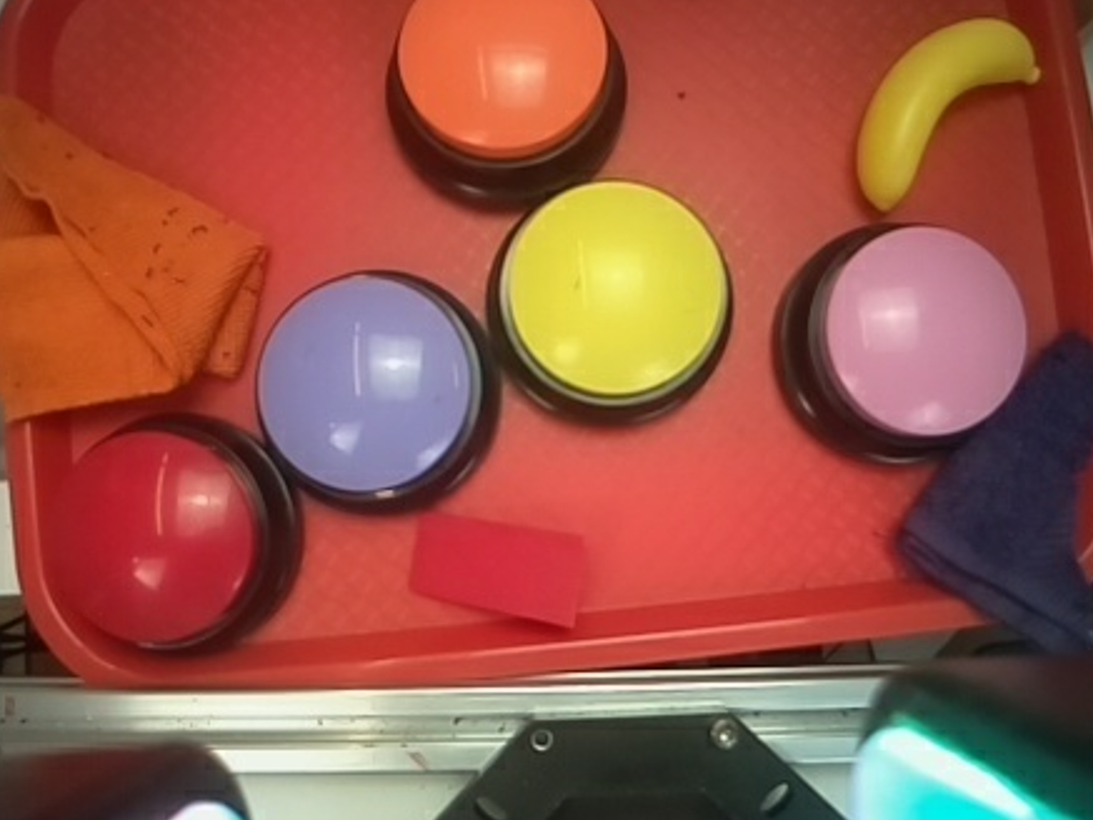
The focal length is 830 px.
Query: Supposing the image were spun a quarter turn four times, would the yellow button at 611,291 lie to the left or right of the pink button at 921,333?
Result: Left
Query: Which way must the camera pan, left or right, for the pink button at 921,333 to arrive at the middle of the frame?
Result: Right
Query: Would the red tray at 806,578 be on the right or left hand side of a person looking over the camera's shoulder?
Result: Right
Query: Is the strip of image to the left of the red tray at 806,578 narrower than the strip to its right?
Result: No
